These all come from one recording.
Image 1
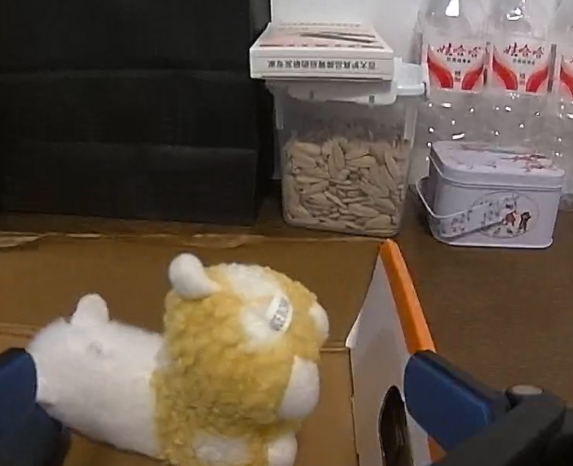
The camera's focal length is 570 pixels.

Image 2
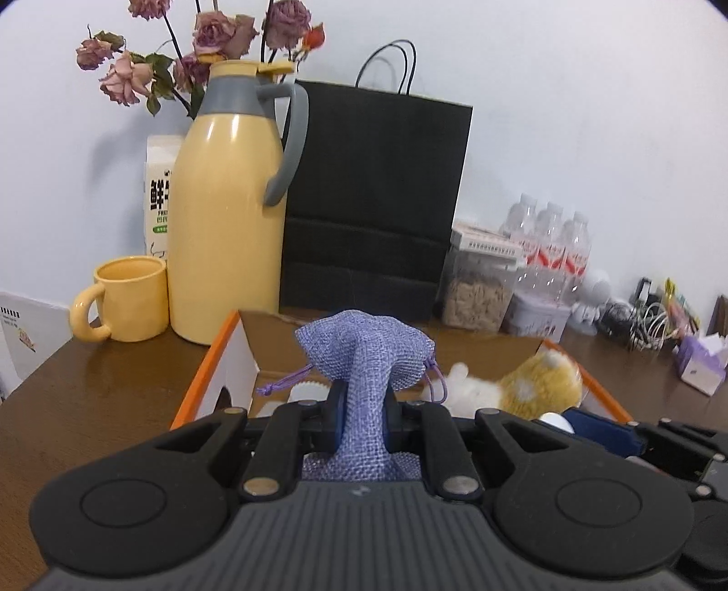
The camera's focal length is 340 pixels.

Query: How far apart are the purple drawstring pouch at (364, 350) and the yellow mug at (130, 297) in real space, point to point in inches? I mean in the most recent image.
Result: around 12.2 inches
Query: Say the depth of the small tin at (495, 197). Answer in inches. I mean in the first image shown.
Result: around 16.3 inches
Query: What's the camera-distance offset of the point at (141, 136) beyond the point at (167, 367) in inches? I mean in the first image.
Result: around 10.4 inches
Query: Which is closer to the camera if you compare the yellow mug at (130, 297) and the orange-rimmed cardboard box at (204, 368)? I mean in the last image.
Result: the orange-rimmed cardboard box
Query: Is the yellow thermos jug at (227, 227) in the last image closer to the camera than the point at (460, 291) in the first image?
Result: yes
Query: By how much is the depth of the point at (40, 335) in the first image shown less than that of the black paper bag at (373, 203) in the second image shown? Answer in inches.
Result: 9.1 inches
